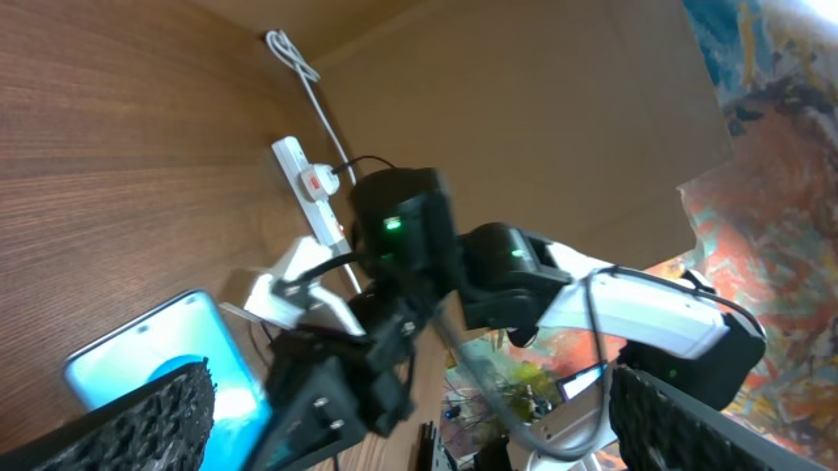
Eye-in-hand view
the phone near (176, 335) forward offset from the jaw tips along the gripper's axis: 5.8 cm
lateral correction for the phone near (176, 335): 9.3 cm to the left
